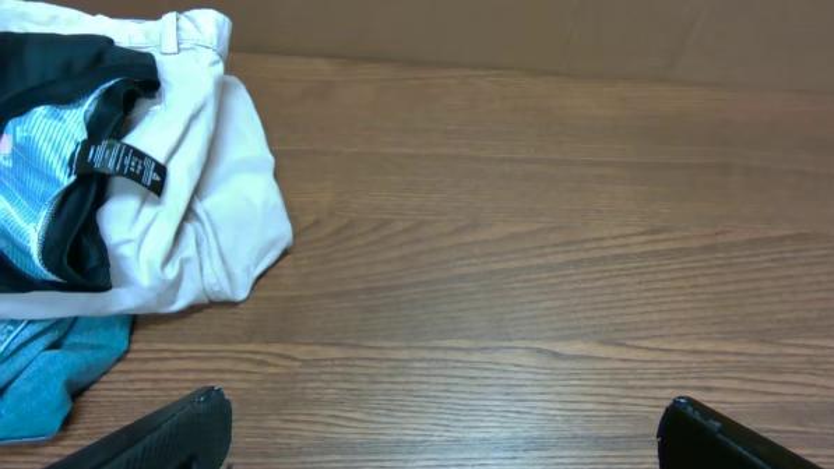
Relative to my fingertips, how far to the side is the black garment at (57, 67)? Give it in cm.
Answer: left: 26.6
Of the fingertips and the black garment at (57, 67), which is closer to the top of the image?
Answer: the black garment at (57, 67)
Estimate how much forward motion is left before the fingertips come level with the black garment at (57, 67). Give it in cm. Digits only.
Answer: 25.9
